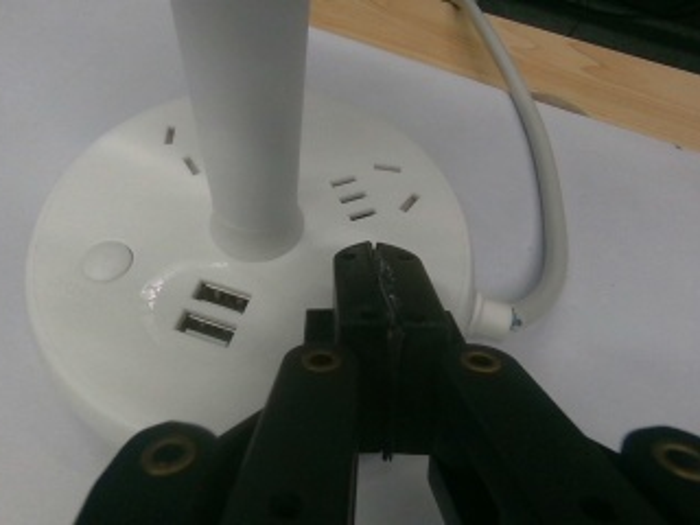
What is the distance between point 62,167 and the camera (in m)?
0.17

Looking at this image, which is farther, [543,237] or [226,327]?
[543,237]

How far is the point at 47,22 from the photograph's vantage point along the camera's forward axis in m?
0.21

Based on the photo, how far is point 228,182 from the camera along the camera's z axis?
0.327 feet

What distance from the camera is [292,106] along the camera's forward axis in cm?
8.8

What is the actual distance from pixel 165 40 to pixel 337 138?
121 millimetres

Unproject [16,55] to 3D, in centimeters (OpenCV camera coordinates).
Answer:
(-14.3, -8.8, 19.4)

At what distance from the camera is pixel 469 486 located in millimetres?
68

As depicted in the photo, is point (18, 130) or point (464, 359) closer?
point (464, 359)

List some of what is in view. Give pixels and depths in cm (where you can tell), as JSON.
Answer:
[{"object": "round button", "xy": [106, 263], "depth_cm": 11.4}, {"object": "stem", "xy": [246, 121], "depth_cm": 8.5}, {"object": "white cord", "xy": [541, 154]}]

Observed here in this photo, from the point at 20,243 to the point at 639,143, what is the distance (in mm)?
241

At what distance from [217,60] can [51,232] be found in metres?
0.07

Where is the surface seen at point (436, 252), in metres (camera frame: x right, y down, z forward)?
(0.022, -0.003, 0.126)

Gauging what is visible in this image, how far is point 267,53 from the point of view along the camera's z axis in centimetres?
7.5

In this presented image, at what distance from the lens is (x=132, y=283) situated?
0.11 meters

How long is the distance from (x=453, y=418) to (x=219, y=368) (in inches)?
2.16

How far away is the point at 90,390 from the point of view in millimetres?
98

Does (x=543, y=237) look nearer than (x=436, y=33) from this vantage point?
Yes
